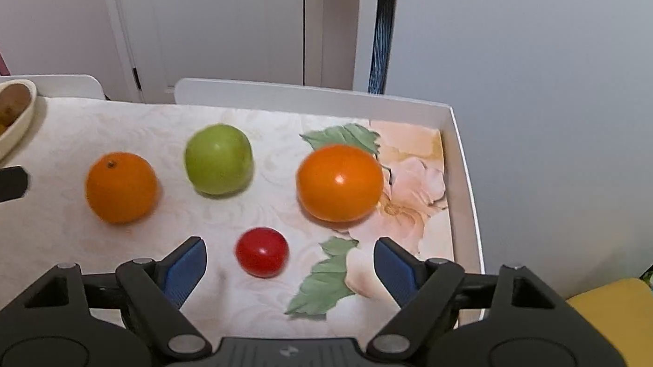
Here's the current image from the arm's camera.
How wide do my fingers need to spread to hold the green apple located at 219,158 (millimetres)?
I'd put it at 53 millimetres.
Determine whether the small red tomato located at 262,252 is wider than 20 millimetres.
yep
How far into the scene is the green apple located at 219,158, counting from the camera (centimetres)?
Somewhere near 24.5 centimetres.
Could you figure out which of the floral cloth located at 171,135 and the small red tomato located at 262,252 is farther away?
Farther: the floral cloth
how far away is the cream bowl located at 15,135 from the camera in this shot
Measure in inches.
Roughly 12.3 inches from the viewpoint.
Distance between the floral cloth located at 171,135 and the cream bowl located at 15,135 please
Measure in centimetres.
Around 20.2 centimetres.
